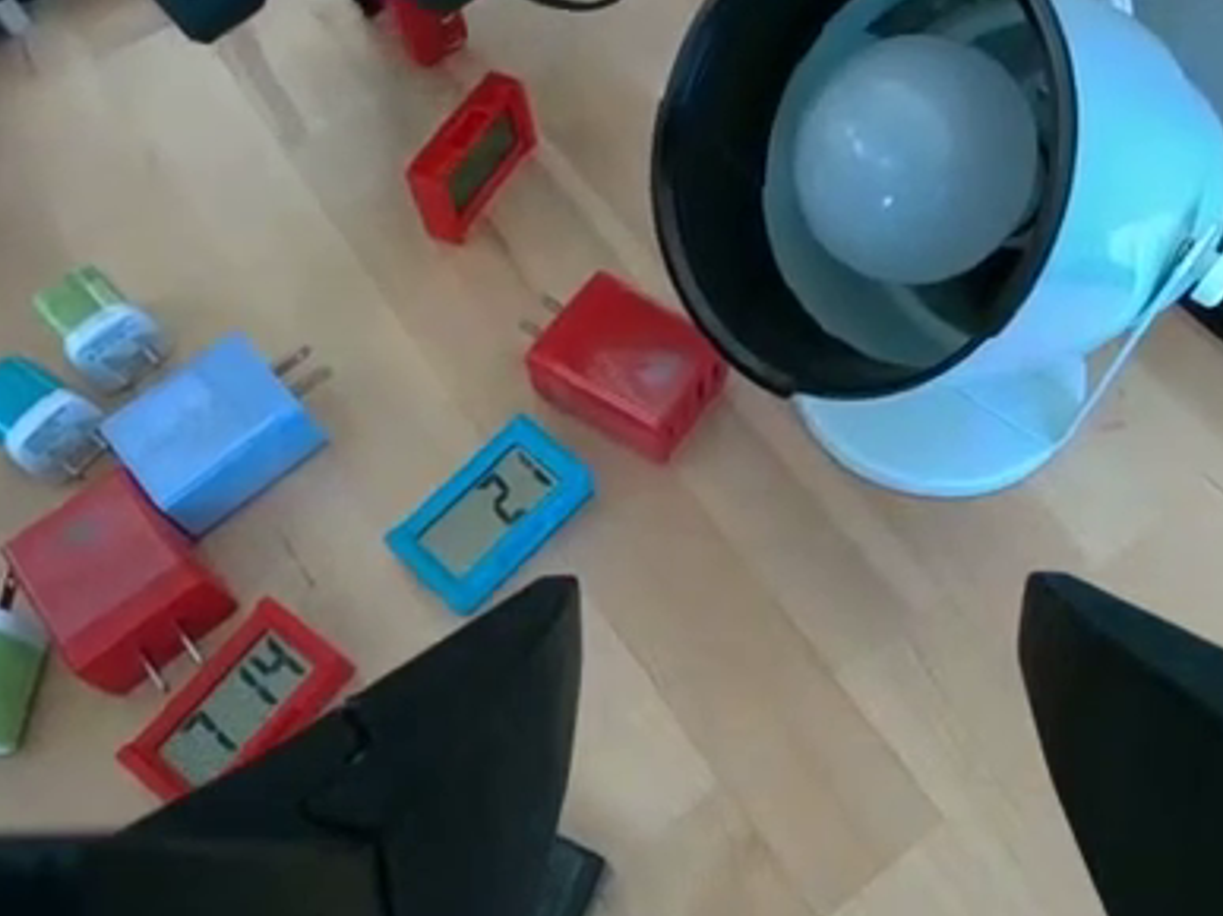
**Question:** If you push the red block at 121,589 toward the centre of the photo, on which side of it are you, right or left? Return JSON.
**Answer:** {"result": "left"}

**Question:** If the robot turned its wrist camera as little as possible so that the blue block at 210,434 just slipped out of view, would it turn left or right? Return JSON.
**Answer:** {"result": "right"}

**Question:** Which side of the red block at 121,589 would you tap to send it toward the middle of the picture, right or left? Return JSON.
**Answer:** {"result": "left"}

